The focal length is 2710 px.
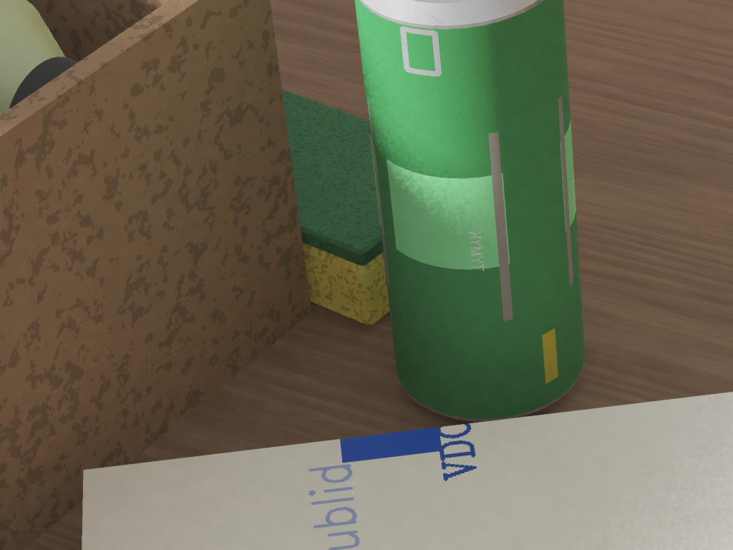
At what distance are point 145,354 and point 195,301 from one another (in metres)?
0.022

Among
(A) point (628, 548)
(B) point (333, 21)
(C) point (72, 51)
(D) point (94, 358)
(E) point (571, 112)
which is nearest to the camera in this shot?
(A) point (628, 548)

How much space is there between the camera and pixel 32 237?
2.253 feet

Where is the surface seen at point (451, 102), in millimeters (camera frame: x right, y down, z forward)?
(21, -43, 681)

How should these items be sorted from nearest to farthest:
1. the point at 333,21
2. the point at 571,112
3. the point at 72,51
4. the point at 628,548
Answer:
the point at 628,548 < the point at 72,51 < the point at 571,112 < the point at 333,21

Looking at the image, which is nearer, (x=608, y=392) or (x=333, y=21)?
(x=608, y=392)

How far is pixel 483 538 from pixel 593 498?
0.101ft

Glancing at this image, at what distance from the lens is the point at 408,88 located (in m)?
0.684

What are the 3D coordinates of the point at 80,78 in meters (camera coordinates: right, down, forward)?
(-0.072, -0.050, 0.684)

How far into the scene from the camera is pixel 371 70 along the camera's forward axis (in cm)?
69.3

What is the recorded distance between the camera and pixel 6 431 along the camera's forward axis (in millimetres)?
702

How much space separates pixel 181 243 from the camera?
73.7 cm

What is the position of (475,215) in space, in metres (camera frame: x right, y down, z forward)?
(0.028, -0.015, 0.701)

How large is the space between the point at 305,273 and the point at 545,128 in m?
0.118

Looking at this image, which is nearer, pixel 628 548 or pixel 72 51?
pixel 628 548

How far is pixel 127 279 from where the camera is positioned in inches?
28.45

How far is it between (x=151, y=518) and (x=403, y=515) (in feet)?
0.213

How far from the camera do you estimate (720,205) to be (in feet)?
2.692

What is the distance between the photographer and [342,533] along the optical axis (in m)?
0.681

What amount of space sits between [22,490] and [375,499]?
0.096 metres

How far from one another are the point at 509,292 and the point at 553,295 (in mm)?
15

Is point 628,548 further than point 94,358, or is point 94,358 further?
point 94,358

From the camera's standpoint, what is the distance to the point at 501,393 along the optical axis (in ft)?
2.415
